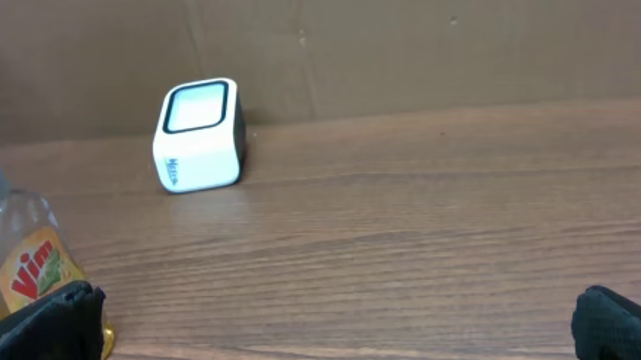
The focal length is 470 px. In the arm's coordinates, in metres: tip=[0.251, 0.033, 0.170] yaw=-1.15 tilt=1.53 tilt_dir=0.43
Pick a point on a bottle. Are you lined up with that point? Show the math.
Bottle: at (9, 261)
Spot straight below the gripper: below the picture
Error right in the picture ≈ -0.210 m
Error up in the picture ≈ 0.136 m
Picture right, in the arm's axes = (cos(yaw), sin(yaw)) = (cos(-1.15), sin(-1.15)) = (0.408, -0.913)
Picture up, in the arm's axes = (-sin(yaw), cos(yaw)) = (0.913, 0.408)
Move = error right × picture right + error up × picture up = -0.210 × (0.408, -0.913) + 0.136 × (0.913, 0.408) = (0.038, 0.247) m
New position = tip + move = (0.251, 0.033) + (0.038, 0.247) = (0.289, 0.280) m
Length of the move = √(0.038² + 0.247²) = 0.250 m
Lined up (within 0.02 m)? 0.250 ≥ 0.02, so no
